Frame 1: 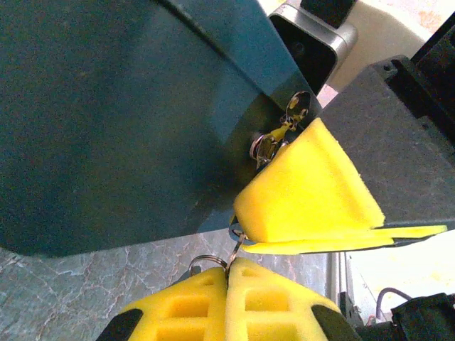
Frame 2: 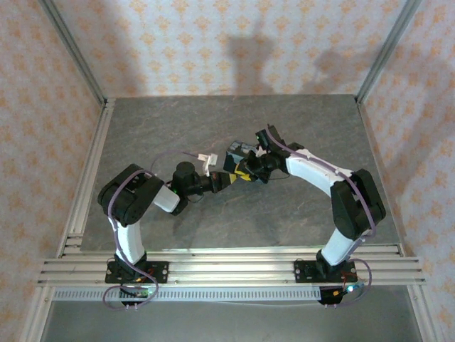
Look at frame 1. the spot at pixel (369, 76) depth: 3.6 inches.
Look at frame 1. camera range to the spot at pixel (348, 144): 3.2 inches.
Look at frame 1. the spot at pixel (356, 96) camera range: 3.5 inches.
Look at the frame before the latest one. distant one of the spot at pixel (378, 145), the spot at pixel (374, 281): The spot at pixel (374, 281).
